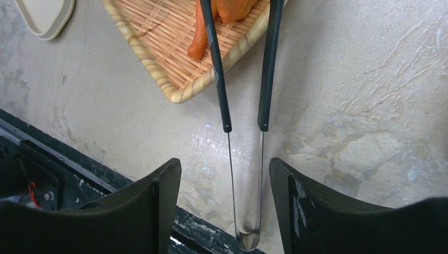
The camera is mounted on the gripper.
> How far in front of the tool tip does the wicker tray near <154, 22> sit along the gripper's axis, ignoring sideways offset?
126 millimeters in the pointing direction.
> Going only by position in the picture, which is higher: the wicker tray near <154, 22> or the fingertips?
The wicker tray near <154, 22> is higher in the picture.
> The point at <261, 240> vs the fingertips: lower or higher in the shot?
The point at <261, 240> is lower in the shot.
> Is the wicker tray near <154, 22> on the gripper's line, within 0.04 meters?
No
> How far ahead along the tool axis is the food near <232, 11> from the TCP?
Approx. 83 millimeters.
